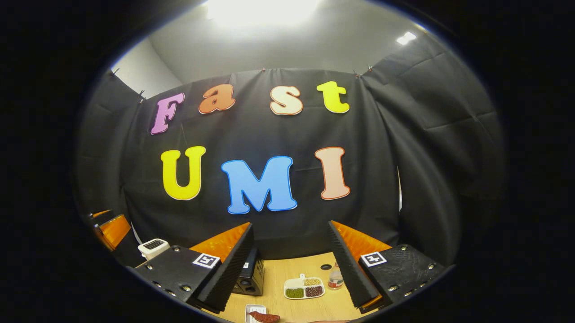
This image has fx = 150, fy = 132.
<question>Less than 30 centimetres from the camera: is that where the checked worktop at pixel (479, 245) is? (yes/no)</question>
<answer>not in view</answer>
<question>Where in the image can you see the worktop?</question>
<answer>(292, 269)</answer>
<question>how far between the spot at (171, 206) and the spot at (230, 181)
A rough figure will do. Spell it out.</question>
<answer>forty-two centimetres</answer>
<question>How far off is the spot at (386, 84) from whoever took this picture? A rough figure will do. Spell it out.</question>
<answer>fifty-seven centimetres</answer>
